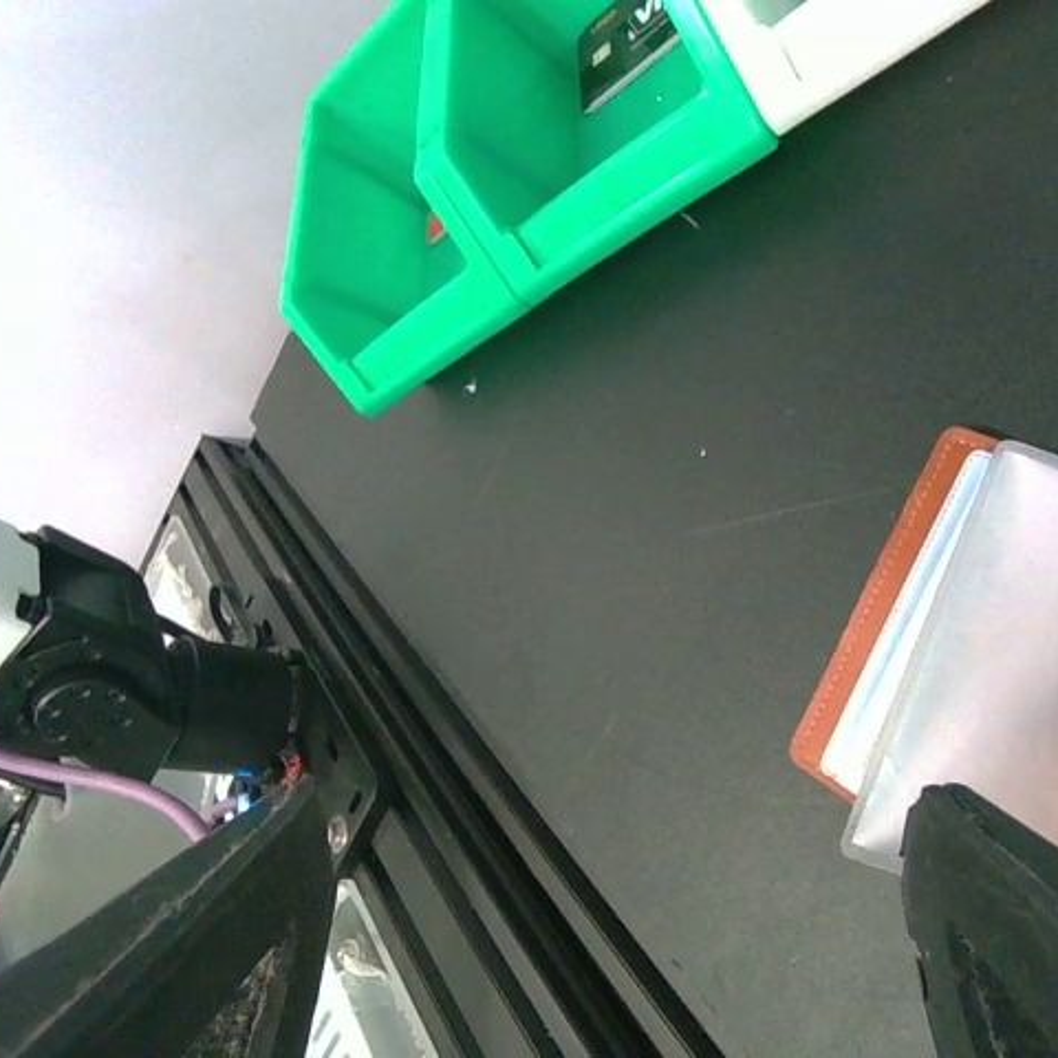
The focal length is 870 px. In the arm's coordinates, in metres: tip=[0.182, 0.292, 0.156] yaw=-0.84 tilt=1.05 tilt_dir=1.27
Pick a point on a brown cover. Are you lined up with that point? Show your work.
Brown cover: at (957, 441)
Going straight down, the gripper lands at: (1050, 861)
Error right in the picture: about -0.002 m
Error up in the picture: about 0.108 m
Picture right, in the arm's axes = (cos(yaw), sin(yaw)) = (cos(-0.84), sin(-0.84)) = (0.667, -0.745)
Picture up, in the arm's axes = (-sin(yaw), cos(yaw)) = (0.745, 0.667)
Move = error right * picture right + error up * picture up = -0.002 * (0.667, -0.745) + 0.108 * (0.745, 0.667) = (0.079, 0.074) m
New position = tip + move = (0.182, 0.292) + (0.079, 0.074) = (0.261, 0.366) m
Distance to move = sqrt(0.079^2 + 0.074^2) = 0.108 m
Lined up (within 0.02 m)? 0.108 >= 0.02, so no
